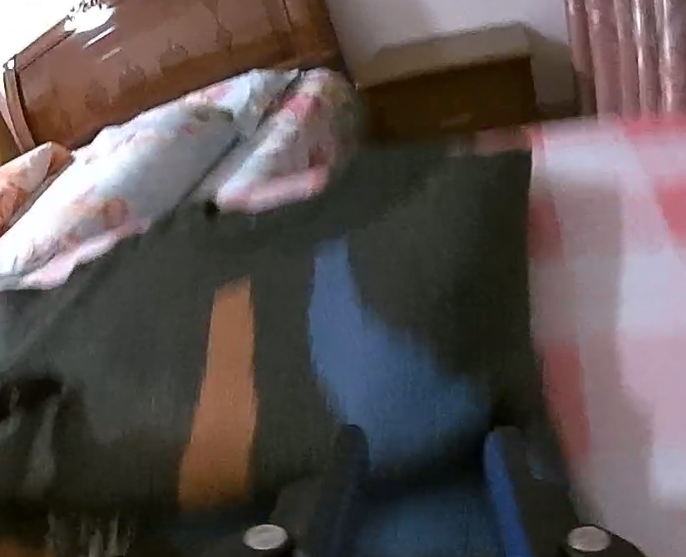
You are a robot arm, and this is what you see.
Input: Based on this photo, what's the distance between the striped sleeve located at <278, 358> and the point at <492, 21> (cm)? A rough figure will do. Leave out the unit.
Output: 147
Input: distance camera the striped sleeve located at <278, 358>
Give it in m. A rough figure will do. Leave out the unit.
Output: 0.23
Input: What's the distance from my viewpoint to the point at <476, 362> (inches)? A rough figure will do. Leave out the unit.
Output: 7
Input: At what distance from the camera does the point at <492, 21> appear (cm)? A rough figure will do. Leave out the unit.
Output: 136
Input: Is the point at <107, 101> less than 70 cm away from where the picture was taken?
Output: Nope.
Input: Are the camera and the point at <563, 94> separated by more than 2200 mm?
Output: Nope.
